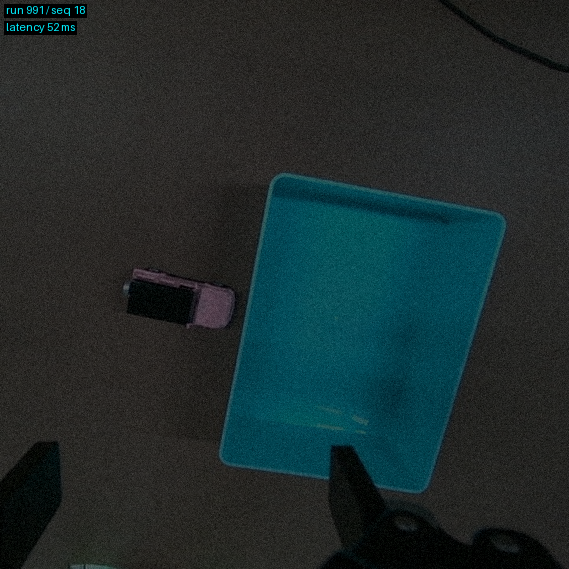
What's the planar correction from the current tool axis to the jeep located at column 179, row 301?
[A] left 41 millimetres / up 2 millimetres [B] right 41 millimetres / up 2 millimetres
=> [A]
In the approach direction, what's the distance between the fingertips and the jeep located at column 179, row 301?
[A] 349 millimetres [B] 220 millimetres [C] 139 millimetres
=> [A]
